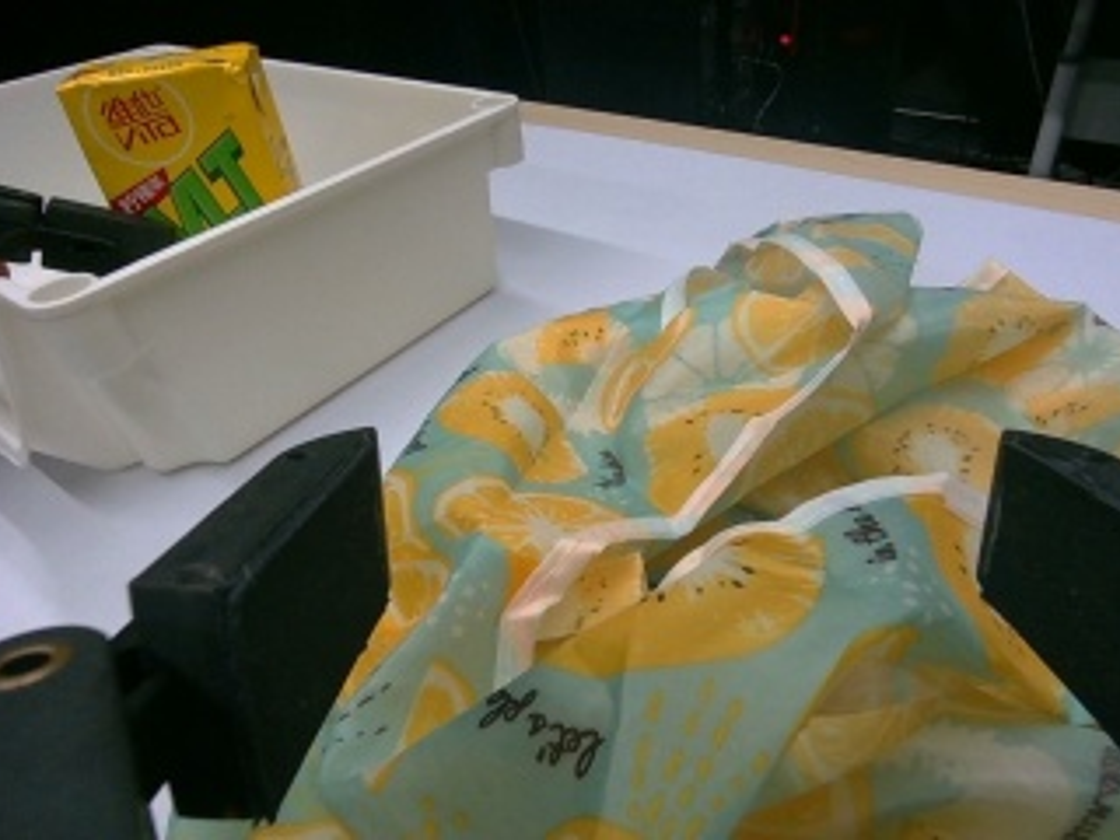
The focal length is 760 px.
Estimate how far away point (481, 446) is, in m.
0.175
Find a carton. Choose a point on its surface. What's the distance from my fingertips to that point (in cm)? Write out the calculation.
Where the fingertips would meet: at (674, 463), depth: about 11.2 cm
Carton: at (180, 120), depth: about 28.3 cm
Forward = object depth - fingertip depth = 28.3 - 11.2 = 17.1 cm
Right of the fingertips: about -17.1 cm
Down from the fingertips: about -11.8 cm
Distance = sqrt(forward^2 + right^2 + down^2) = sqrt(17.1^2 + (-17.1)^2 + (-11.8)^2) = 26.9 cm
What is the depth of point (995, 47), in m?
1.735
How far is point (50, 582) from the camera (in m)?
0.230
